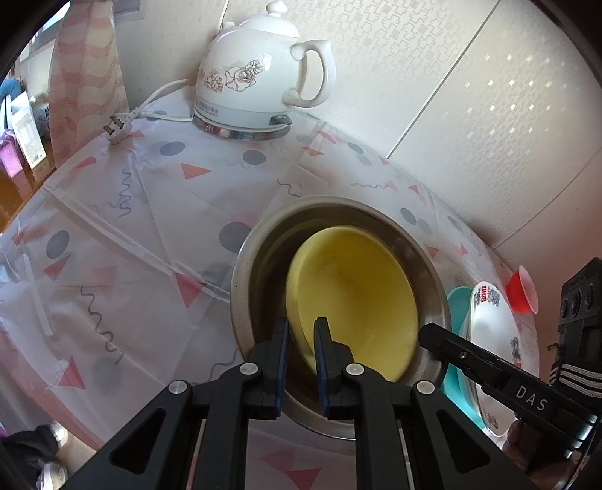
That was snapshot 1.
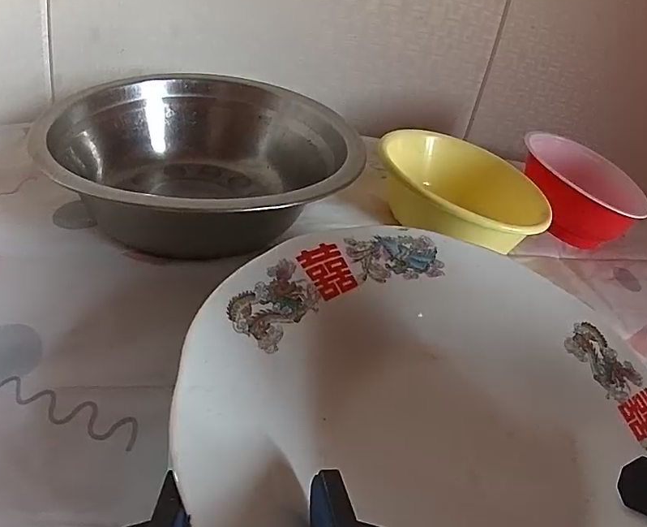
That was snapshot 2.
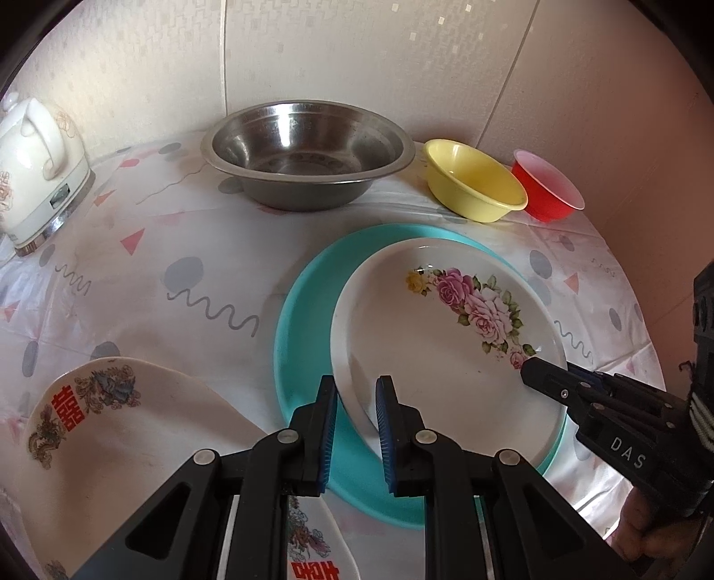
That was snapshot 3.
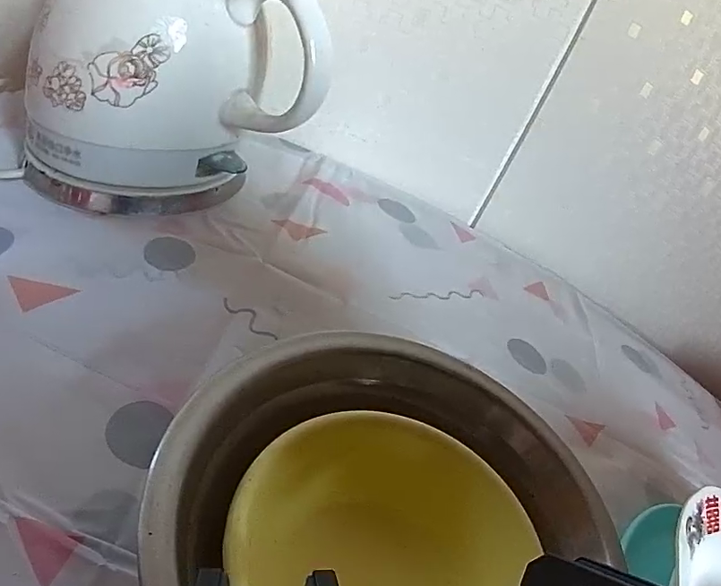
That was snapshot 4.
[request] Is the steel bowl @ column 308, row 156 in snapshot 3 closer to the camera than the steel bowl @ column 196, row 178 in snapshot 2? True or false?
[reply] true
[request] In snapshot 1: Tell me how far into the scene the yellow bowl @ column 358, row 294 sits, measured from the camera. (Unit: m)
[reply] 0.189
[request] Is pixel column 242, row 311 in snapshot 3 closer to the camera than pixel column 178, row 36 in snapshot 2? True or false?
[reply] true
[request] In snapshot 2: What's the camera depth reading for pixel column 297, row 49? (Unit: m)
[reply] 0.389
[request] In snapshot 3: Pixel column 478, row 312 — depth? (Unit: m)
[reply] 0.171
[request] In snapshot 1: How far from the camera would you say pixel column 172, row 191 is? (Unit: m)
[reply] 0.190
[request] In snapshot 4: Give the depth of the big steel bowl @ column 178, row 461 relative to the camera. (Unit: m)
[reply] 0.138
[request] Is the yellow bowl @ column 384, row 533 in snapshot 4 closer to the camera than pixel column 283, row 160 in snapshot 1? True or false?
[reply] true
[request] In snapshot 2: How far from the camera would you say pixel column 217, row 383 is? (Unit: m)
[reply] 0.126
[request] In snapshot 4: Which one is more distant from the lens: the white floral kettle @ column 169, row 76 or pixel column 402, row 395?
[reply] white floral kettle @ column 169, row 76
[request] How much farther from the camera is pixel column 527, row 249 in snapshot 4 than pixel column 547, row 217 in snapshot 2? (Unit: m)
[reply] 0.185
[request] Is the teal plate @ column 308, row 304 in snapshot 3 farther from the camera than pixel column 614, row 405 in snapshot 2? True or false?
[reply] false
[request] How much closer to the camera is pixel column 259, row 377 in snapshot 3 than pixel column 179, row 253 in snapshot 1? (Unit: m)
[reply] 0.030
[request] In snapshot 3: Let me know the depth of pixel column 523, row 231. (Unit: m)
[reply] 0.251
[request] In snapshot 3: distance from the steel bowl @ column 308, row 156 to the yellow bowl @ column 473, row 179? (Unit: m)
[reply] 0.183
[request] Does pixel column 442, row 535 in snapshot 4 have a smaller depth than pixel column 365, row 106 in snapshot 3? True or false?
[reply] true
